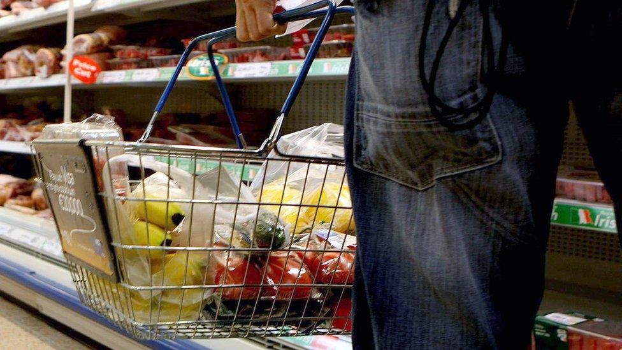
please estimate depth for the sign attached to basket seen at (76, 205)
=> I'd estimate 42.5 inches.
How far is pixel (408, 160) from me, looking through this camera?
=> Pixel (408, 160) sits about 32.8 inches away.
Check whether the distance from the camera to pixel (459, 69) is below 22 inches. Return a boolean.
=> False
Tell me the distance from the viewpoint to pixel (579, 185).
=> It's about 53.8 inches away.
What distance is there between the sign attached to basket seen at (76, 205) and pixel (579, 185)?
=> Looks like 31.1 inches.
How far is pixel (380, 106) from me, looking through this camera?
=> The depth is 33.1 inches.
